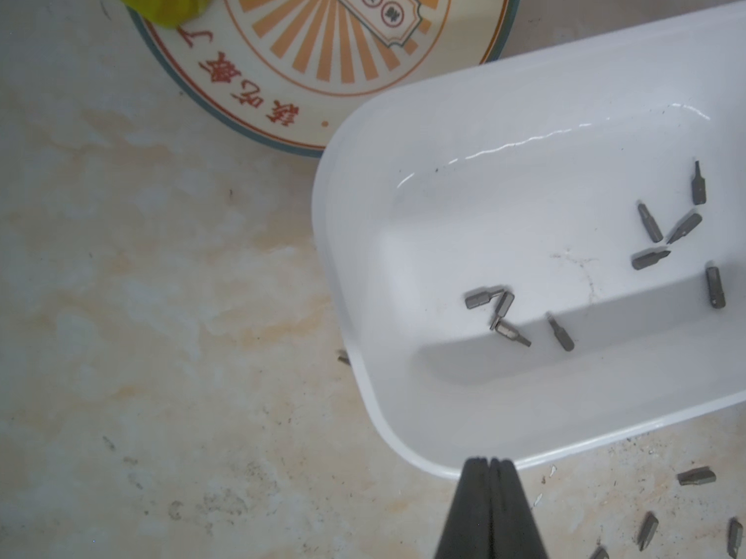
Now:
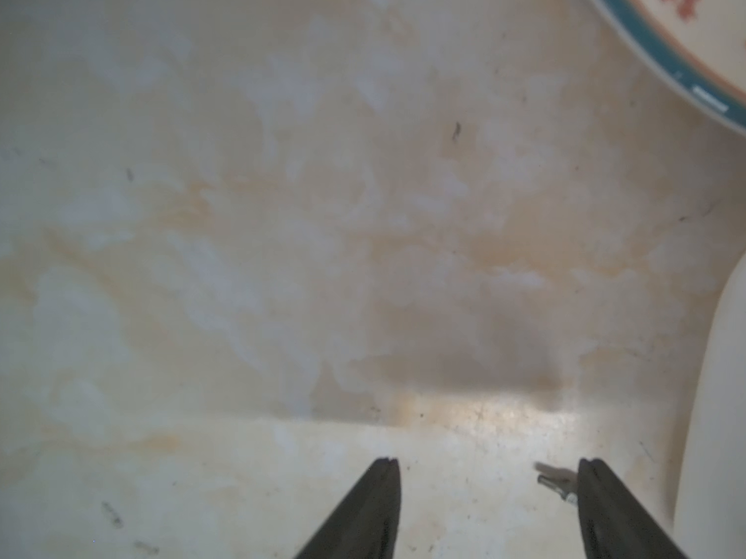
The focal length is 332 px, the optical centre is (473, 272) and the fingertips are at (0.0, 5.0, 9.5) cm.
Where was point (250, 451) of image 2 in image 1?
[174, 383]
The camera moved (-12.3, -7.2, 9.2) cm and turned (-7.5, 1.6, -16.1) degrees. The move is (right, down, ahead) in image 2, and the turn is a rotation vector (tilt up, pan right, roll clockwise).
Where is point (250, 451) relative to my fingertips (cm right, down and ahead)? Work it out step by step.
In image 1: (174, 383)
Lens distortion: small
Corrected for the turn = (174, 383) rotated by (7.5, -1.6, 16.1) degrees = (149, 251)
Parallax in y = 251 - 451 = -200 px
Pixels from centre = 251 - 272 = -21 px
Depth = (focal length * move down - pixels from centre * move ahead) / parallax = (332 * (-7.2) - (-21) * 9.2) / (-200) = (-2390.4 - (-193.2)) / (-200) = -2197.2 / (-200) = 11.0 cm
Right of the camera ≈ -7.4 cm
Down from the camera ≈ 5.5 cm
From the fingertips = (right, down, depth) - fingertips = (-7.4, 5.5, 11.0) - (0.0, 5.0, 9.5) = (-7.4, 0.5, 1.5) cm
Between the fingers? no
